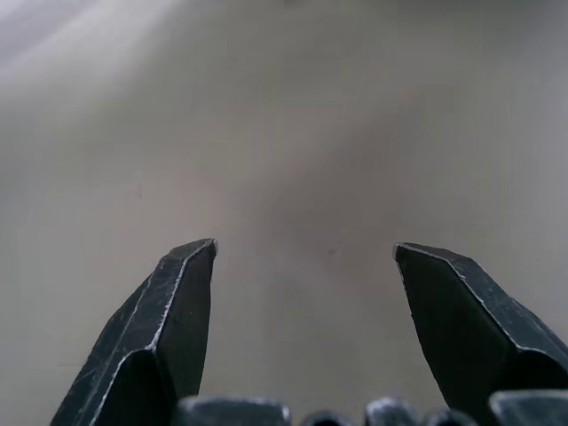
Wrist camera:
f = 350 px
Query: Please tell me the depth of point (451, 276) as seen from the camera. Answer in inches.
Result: Roughly 2.9 in from the viewpoint.
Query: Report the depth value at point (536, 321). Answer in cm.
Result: Roughly 6.1 cm from the viewpoint.
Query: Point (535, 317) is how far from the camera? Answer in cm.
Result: It's roughly 6.3 cm from the lens.
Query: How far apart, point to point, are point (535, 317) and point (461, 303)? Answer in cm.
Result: They're about 1.2 cm apart.
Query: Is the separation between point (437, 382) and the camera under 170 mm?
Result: yes
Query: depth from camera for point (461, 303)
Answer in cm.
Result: Looks like 6.9 cm.
